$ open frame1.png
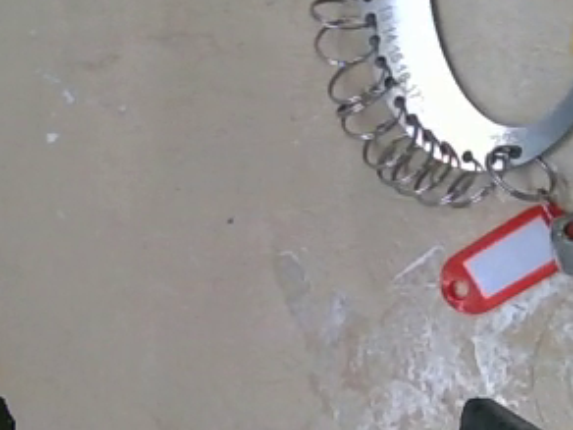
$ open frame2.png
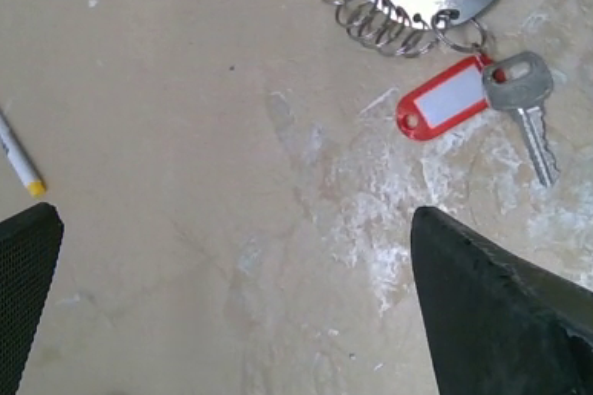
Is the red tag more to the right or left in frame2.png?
right

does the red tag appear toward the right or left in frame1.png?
right

